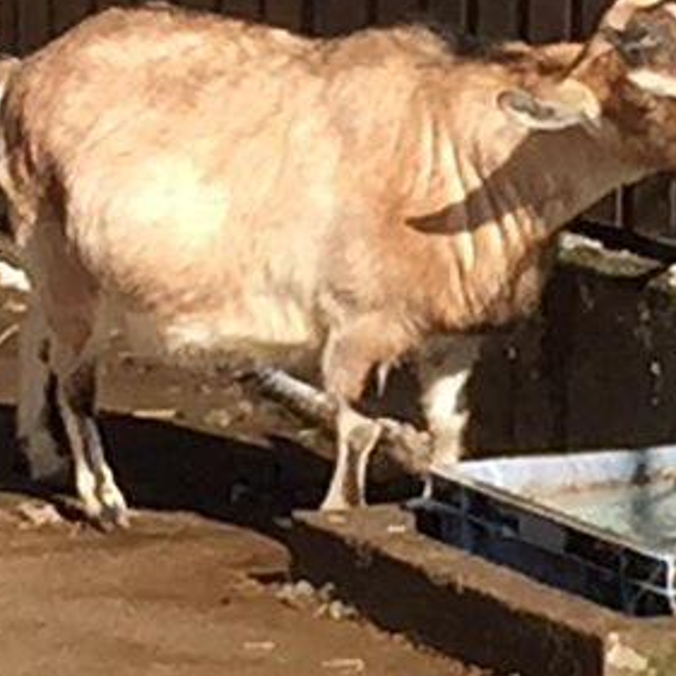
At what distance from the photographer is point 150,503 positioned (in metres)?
8.52

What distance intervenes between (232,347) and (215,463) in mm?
838

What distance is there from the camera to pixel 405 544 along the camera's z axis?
748 cm

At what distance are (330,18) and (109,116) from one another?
129cm

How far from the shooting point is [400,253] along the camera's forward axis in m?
7.92

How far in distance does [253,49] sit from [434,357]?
2.25 ft

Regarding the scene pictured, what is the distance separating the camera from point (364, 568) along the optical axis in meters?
7.51

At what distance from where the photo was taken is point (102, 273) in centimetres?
813

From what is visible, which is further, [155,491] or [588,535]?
[155,491]

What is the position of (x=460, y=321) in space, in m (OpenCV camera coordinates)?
(0.22, -0.03, 7.97)

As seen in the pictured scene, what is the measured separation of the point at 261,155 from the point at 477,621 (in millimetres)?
1226

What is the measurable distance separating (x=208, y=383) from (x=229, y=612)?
6.69ft

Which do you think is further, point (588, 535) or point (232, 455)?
point (232, 455)

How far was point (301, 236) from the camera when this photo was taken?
26.2 ft

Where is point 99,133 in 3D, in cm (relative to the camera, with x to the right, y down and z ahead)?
(-44, -38, 816)

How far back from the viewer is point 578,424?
8.44m

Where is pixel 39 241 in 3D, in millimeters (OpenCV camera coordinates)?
(-566, -183, 8370)

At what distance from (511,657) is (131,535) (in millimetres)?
1311

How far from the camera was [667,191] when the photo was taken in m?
8.33

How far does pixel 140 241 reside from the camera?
8069mm
